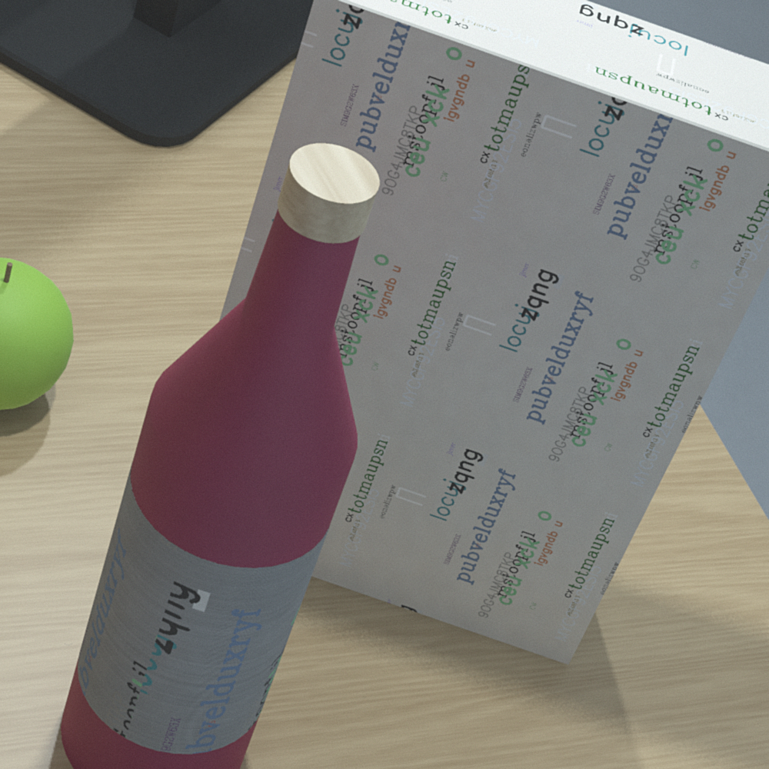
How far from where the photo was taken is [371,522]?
992mm

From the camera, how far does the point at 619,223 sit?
86.6cm

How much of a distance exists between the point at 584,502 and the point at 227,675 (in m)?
0.188

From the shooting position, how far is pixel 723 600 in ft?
3.547

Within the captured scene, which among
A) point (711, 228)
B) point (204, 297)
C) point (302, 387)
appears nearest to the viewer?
point (302, 387)

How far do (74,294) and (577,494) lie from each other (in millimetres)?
295

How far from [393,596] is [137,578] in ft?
0.694

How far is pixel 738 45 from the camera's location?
2.923m

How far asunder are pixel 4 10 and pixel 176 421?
0.529 metres

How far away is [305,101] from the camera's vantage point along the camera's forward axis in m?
0.860

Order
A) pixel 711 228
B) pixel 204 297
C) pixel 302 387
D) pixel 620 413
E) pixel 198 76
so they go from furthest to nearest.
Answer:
pixel 198 76
pixel 204 297
pixel 620 413
pixel 711 228
pixel 302 387

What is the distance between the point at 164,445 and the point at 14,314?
0.235m

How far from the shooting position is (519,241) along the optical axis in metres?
0.881

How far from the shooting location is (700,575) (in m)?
1.089

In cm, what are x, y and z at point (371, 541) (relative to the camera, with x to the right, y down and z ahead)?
(-0.6, 6.9, 100.0)

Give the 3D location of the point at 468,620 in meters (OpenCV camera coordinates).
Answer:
(0.038, 0.106, 1.019)

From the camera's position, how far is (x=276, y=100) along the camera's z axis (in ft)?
4.181

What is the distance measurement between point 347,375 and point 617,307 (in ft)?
0.396

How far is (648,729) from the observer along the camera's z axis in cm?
101.0

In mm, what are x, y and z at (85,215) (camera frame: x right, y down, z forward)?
(-152, -86, 1159)

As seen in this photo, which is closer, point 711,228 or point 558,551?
point 711,228

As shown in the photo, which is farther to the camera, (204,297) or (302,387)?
(204,297)
